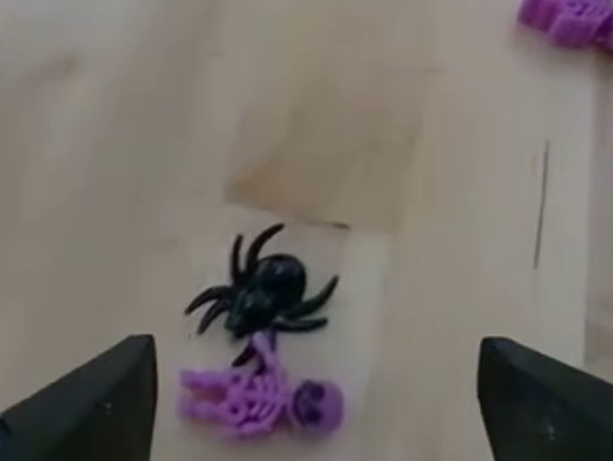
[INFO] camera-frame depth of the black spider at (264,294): 14.7 cm.
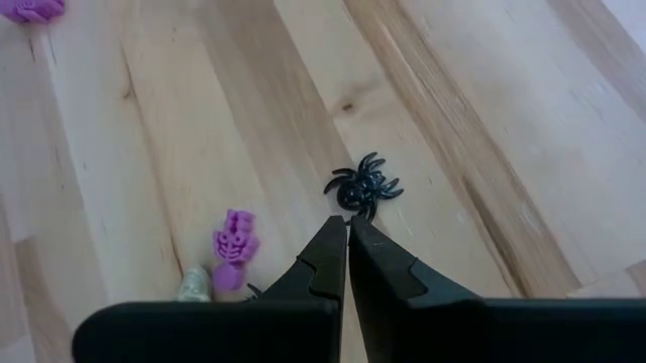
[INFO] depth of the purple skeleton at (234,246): 14.1 cm.
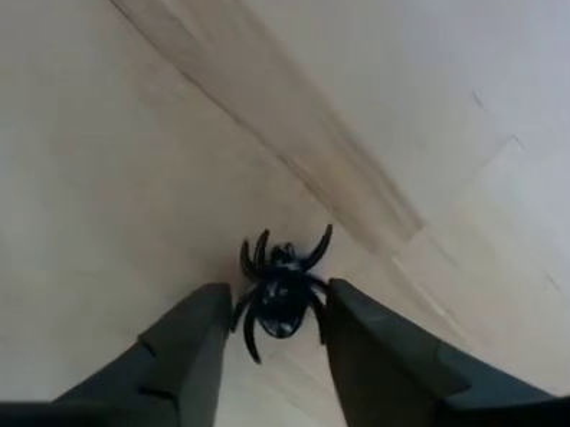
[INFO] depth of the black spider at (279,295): 10.6 cm.
